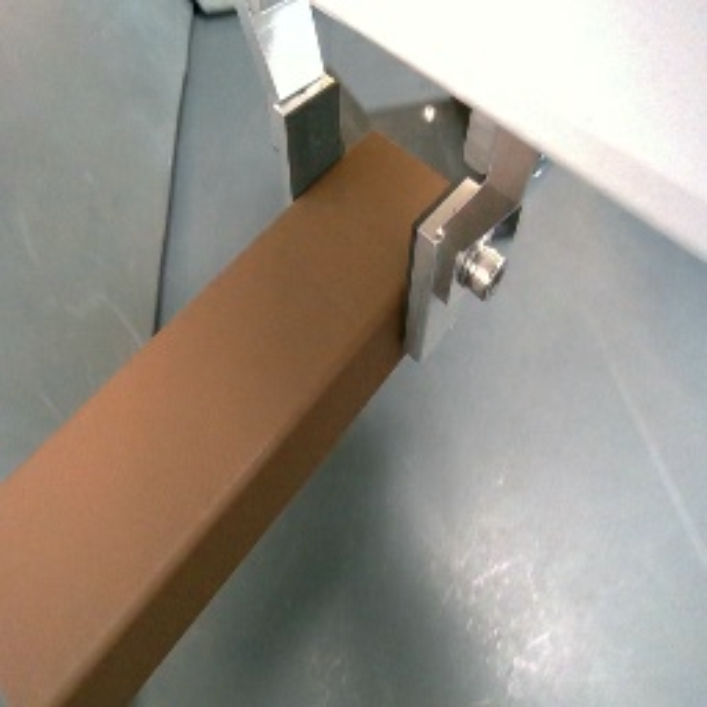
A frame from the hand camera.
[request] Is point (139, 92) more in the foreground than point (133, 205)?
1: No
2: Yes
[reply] 1: No
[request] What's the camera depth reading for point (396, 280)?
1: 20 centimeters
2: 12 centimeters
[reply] 2: 12 centimeters
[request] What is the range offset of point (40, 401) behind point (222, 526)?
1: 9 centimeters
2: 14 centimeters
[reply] 1: 9 centimeters
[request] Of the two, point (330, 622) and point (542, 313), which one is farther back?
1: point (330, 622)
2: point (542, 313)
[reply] 2: point (542, 313)
